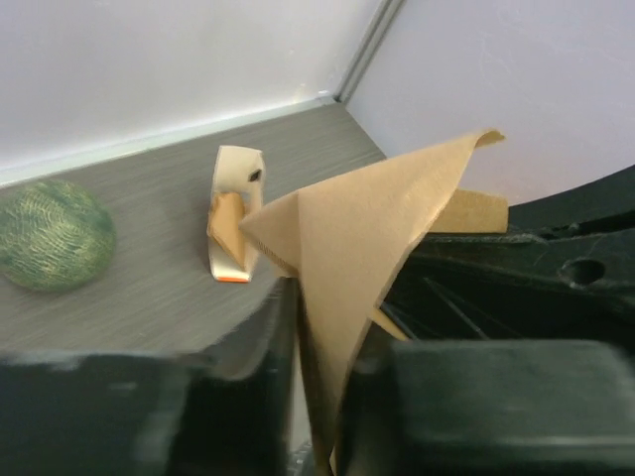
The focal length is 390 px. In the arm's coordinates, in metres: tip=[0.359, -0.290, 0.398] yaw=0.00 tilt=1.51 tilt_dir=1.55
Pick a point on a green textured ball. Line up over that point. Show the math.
Green textured ball: at (58, 238)
Going straight down, the gripper lands at: (309, 287)
Gap right in the picture: about -0.176 m
Gap up in the picture: about 0.157 m
Picture right, in the arm's axes = (cos(yaw), sin(yaw)) = (cos(0.00), sin(0.00)) = (1.000, 0.000)
Picture up, in the arm's axes = (-sin(yaw), cos(yaw)) = (0.000, 1.000)
Move = gap right * picture right + gap up * picture up = -0.176 * (1.000, 0.000) + 0.157 * (0.000, 1.000) = (-0.176, 0.157) m
Goal = tip + move = (0.359, -0.290) + (-0.176, 0.157) = (0.183, -0.133) m
Length of the move = sqrt((-0.176)^2 + 0.157^2) = 0.236 m
Lined up already (within 0.02 m)? 0.236 >= 0.02, so no
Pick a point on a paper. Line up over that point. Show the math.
Paper: at (239, 171)
Going straight down, the gripper lands at: (309, 287)
Gap right in the picture: about -0.010 m
Gap up in the picture: about 0.308 m
Picture right, in the arm's axes = (cos(yaw), sin(yaw)) = (cos(0.00), sin(0.00)) = (1.000, 0.000)
Picture up, in the arm's axes = (-sin(yaw), cos(yaw)) = (0.000, 1.000)
Move = gap right * picture right + gap up * picture up = -0.010 * (1.000, 0.000) + 0.308 * (0.000, 1.000) = (-0.010, 0.308) m
Goal = tip + move = (0.359, -0.290) + (-0.010, 0.308) = (0.349, 0.018) m
Length of the move = sqrt((-0.010)^2 + 0.308^2) = 0.308 m
Lined up already (within 0.02 m)? 0.308 >= 0.02, so no
